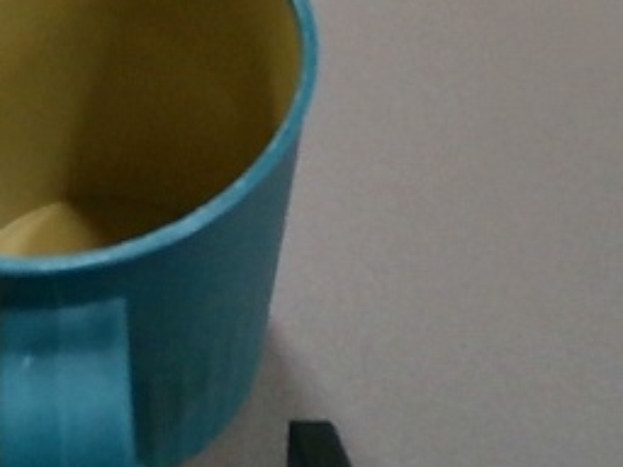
Depth estimate for the surface at [383, 227], please.
1. 0.244 m 2. 0.474 m 3. 1.793 m 4. 0.922 m
=> 1
Can you tell how far the surface at [573, 263] is from the camera?
1. 0.173 m 2. 0.244 m
=> 2
Estimate the real-world distance between the surface at [573, 263] and the surface at [446, 54].
1. 0.072 m 2. 0.115 m
=> 1
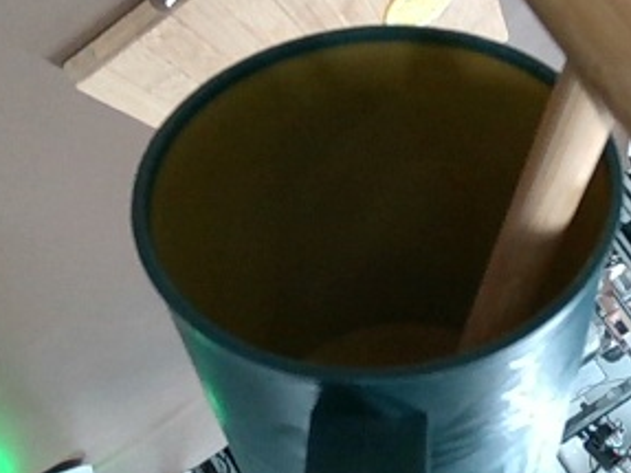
Depth estimate for the surface at [256, 262], please.
1. 0.020 m 2. 0.090 m 3. 0.043 m 4. 0.189 m
=> 4
Can you tell how far the surface at [168, 430] is from the camera?
1. 2.047 m 2. 1.416 m 3. 2.960 m
=> 2
Estimate the real-world distance between the surface at [504, 166] and the surface at [168, 430].
1. 1.901 m 2. 1.317 m
=> 2
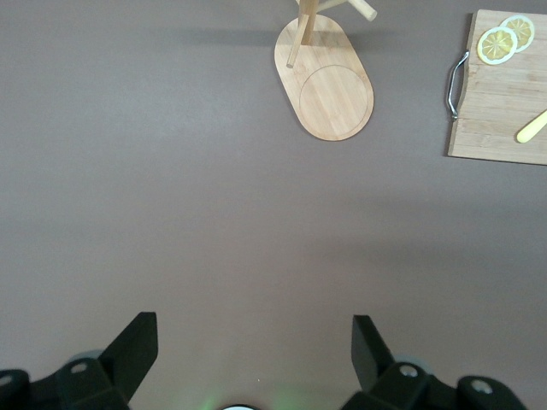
Depth estimate for the surface at [386, 207], please.
1. 1.350 m 2. 0.615 m
=> 2
Can you tell how far the surface at [263, 137] is from the camera?
1. 0.600 m 2. 0.400 m
=> 1
Estimate the real-world distance between the surface at [20, 185] and the surface at [173, 351].
1. 0.749 m 2. 0.442 m
=> 2
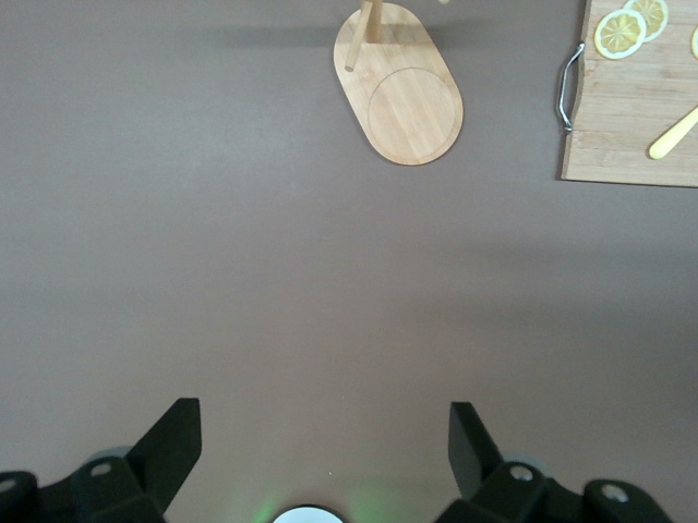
Depth estimate for the surface at [173, 324], please.
1. 0.175 m 2. 0.337 m 3. 0.652 m 4. 1.259 m
=> 3
Can you tell how far the surface at [250, 169] is from the camera?
1. 0.604 m 2. 0.910 m
=> 1
Estimate the real-world distance between the surface at [250, 169] and the surface at [148, 135].
1. 0.153 m 2. 0.087 m
=> 1
